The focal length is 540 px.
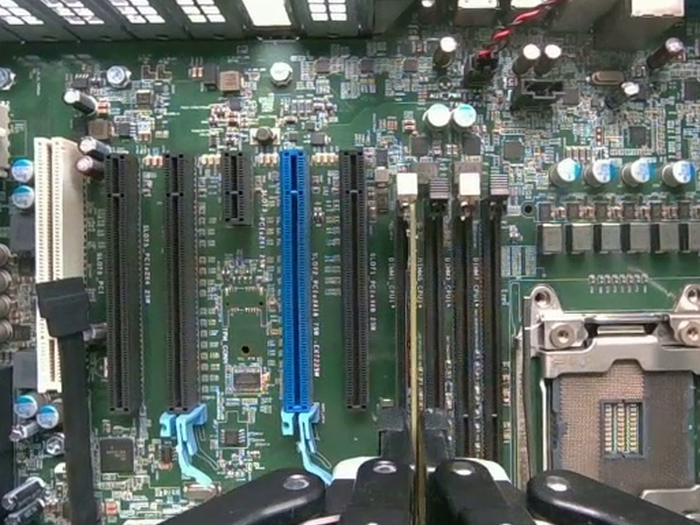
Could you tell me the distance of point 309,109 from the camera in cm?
19.3

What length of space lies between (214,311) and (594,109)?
156 mm

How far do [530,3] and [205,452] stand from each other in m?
0.194

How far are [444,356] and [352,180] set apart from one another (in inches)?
2.77

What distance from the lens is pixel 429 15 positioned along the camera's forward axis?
18.5 cm

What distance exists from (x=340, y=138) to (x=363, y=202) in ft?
0.084

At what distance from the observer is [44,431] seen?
0.652 feet

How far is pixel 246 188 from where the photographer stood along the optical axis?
189mm

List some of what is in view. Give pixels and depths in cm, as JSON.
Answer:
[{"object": "processor socket", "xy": [621, 413], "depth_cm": 18.9}]

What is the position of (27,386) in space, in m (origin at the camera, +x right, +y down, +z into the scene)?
(-0.114, 0.044, 0.196)

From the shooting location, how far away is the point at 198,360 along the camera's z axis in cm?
19.7

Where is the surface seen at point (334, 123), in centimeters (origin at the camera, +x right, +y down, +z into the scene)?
(-0.5, -5.0, 19.3)

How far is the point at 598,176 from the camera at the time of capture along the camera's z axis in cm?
18.2

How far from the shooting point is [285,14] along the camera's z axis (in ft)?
0.579

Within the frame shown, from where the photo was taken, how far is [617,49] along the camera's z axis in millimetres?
187
